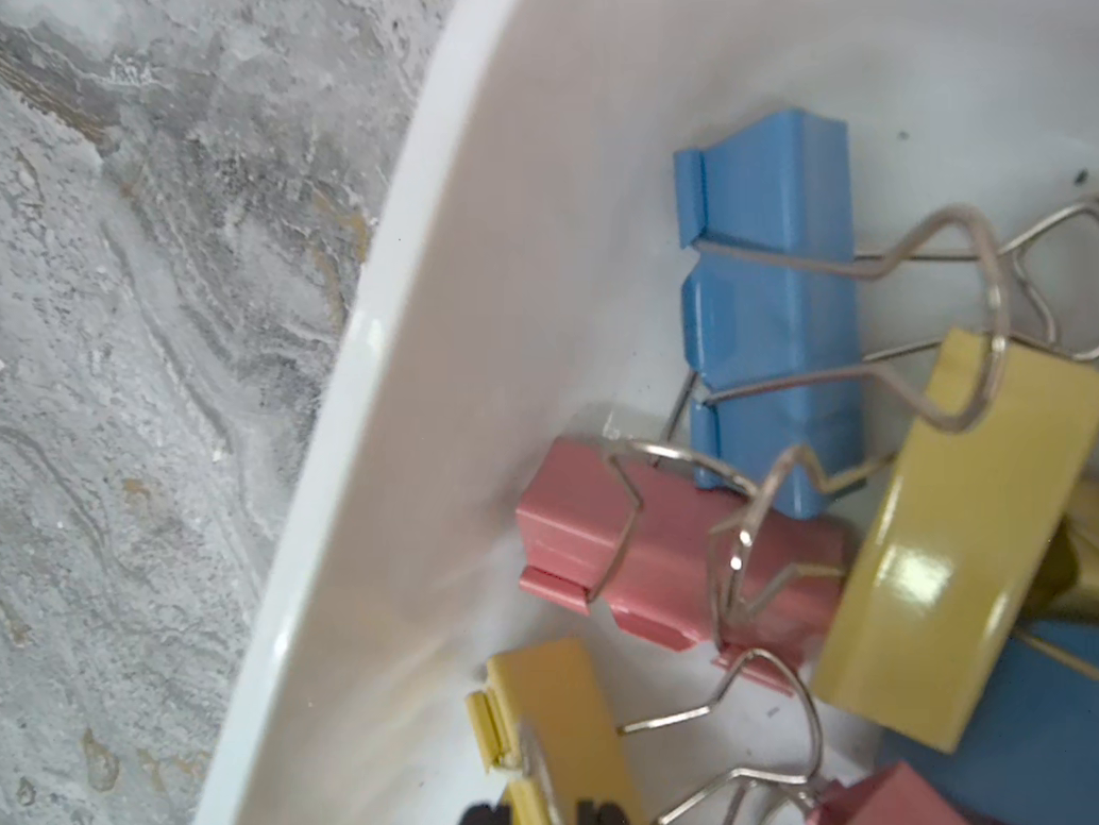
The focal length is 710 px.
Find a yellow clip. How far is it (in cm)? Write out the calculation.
Pixel: (941, 577)
Opposite edges: (875, 721), (1039, 352)
Apparent size = sqrt((1039 - 875)**2 + (721 - 352)**2) = 404 px
Actual size ~ 4.8 cm
Depth = focal length * actual size / apparent size = 710 * 4.8 / 404 = 8.4 cm
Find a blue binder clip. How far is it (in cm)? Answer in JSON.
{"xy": [1068, 763], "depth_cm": 8.8}
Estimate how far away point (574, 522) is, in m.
0.11
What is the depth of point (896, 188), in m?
0.11
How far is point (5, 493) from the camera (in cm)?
18.9
